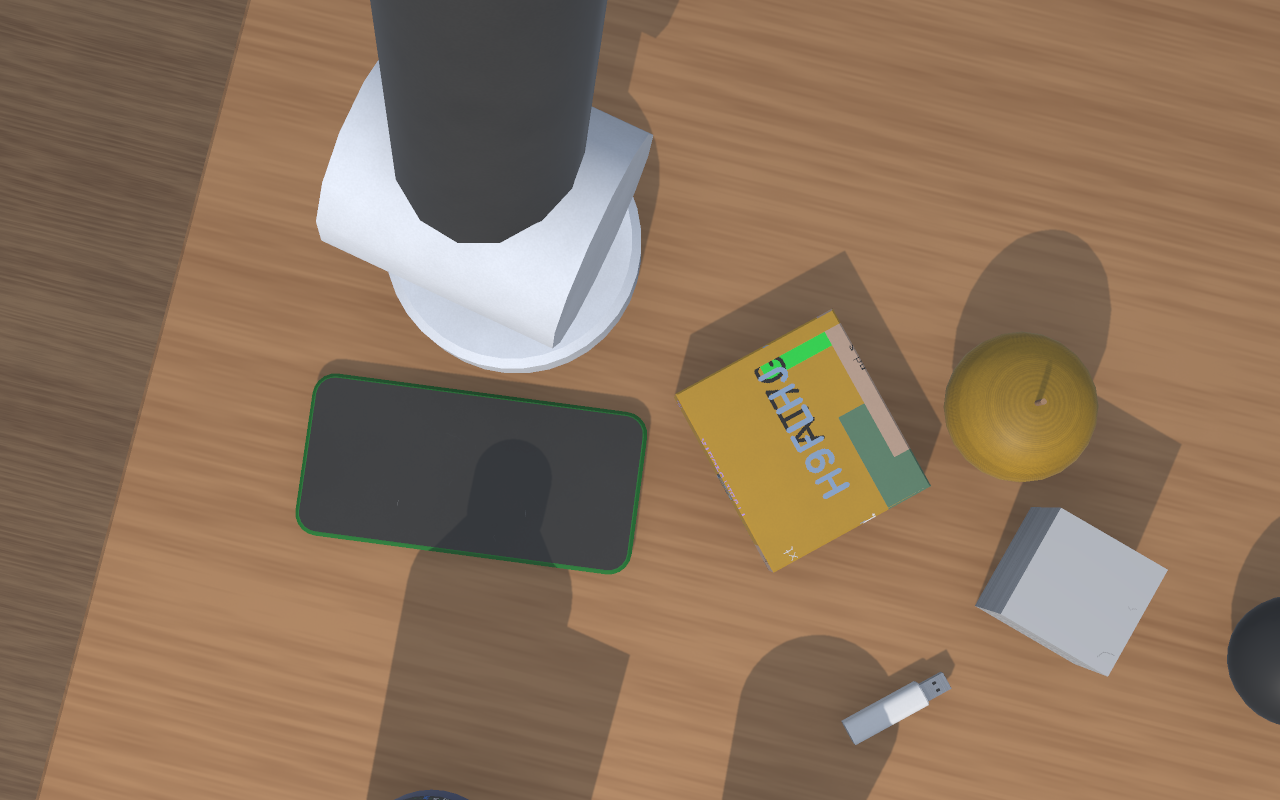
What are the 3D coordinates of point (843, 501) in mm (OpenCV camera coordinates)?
(89, 44, 697)

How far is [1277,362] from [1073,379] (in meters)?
0.122

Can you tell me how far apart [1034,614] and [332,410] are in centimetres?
31.8

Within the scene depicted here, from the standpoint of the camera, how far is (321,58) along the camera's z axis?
736mm

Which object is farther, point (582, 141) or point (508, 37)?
point (582, 141)

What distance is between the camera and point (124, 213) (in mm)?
1479

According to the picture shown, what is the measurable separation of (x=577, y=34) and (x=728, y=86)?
323mm

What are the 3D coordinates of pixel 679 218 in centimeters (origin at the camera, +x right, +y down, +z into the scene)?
(1.8, -8.3, 73.2)

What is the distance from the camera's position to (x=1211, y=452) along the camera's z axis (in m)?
0.726

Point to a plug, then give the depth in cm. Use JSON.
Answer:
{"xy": [894, 707], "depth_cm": 70.7}

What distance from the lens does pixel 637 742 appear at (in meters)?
0.718

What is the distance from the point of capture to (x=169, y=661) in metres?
0.719

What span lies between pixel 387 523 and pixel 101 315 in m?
0.859

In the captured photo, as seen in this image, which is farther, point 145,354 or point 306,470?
point 145,354

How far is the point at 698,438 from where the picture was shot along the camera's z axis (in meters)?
0.709

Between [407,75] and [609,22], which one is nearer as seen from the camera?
[407,75]

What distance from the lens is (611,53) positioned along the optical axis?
73.7 cm

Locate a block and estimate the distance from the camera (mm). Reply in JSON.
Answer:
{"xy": [1071, 588], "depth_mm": 671}

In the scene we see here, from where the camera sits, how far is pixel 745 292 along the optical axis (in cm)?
73.0
